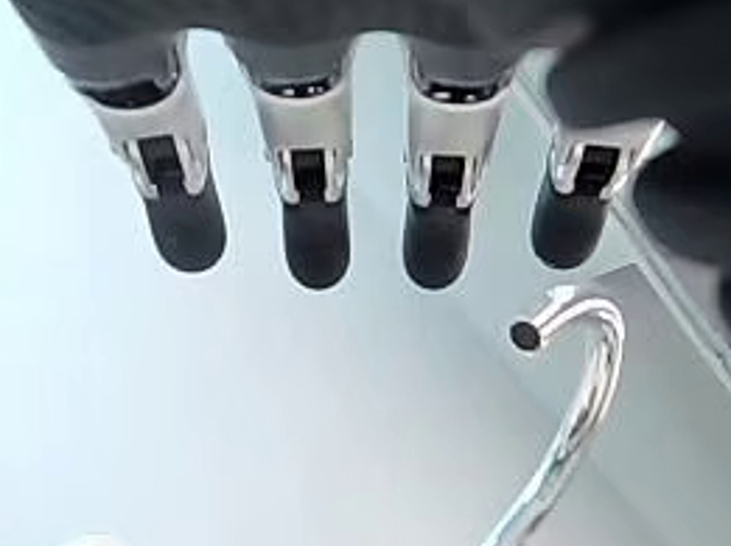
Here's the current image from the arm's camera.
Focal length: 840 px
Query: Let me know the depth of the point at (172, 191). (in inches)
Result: 6.6 in
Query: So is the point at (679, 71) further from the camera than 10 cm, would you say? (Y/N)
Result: N
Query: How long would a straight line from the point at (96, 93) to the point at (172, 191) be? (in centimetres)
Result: 3.3 cm
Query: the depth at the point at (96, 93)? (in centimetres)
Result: 13.6 cm
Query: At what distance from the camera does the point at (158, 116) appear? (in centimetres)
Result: 14.8 cm
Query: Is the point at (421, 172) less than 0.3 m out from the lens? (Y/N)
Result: Y
